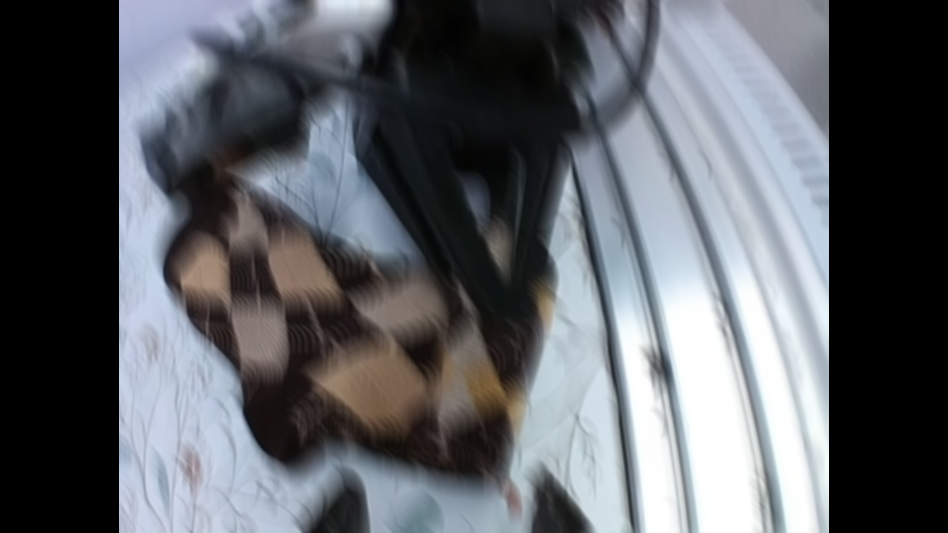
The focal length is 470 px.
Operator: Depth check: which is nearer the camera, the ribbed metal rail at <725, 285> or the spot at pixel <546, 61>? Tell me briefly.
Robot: It's the spot at pixel <546, 61>.
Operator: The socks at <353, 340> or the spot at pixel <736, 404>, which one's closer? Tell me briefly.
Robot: the spot at pixel <736, 404>
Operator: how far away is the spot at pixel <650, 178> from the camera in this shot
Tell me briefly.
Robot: It's 19.4 centimetres away.
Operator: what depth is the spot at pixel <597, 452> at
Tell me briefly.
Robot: The spot at pixel <597, 452> sits about 14.3 centimetres away.
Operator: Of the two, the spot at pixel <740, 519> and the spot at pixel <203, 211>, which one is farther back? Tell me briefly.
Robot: My answer is the spot at pixel <203, 211>.
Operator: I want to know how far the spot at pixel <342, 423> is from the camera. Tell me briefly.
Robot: 14.8 centimetres.
